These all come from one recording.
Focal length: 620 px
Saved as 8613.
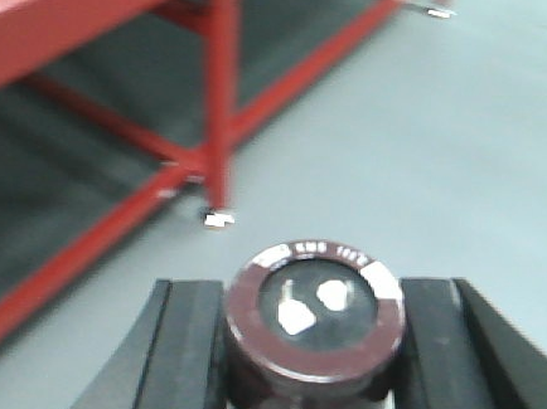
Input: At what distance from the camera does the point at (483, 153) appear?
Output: Roughly 1.83 m
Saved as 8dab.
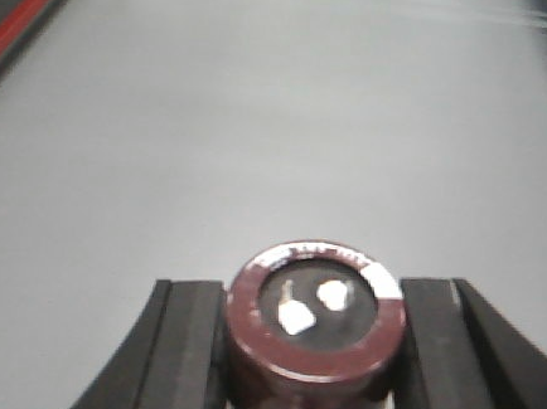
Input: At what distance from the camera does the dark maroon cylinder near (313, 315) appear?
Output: Roughly 0.11 m
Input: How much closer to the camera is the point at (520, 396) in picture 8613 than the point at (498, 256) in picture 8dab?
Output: 1.42 m
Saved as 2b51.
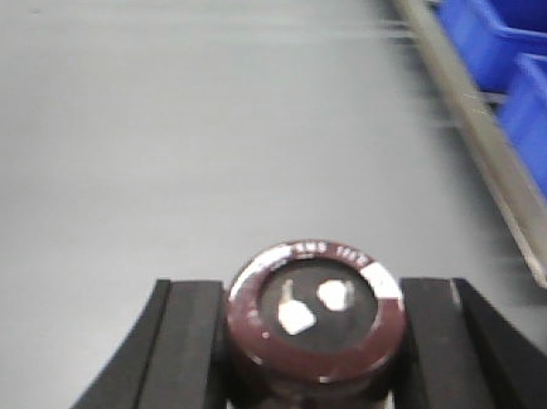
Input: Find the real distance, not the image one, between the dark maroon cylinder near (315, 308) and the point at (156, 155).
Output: Roughly 1.60 m
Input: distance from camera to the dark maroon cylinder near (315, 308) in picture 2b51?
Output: Roughly 0.11 m
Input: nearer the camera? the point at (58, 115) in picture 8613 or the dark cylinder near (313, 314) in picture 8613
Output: The dark cylinder near (313, 314) in picture 8613
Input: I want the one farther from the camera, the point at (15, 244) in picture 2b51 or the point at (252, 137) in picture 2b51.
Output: The point at (252, 137) in picture 2b51
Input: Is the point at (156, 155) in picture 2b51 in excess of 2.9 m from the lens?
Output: Nope
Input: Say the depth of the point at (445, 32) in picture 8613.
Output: Roughly 2.24 m
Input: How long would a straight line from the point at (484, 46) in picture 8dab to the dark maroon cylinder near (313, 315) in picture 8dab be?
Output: Roughly 2.26 m
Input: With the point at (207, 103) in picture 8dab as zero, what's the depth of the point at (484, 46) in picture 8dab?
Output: Roughly 0.32 m
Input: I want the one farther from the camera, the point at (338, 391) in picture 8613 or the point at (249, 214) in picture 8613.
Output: The point at (249, 214) in picture 8613
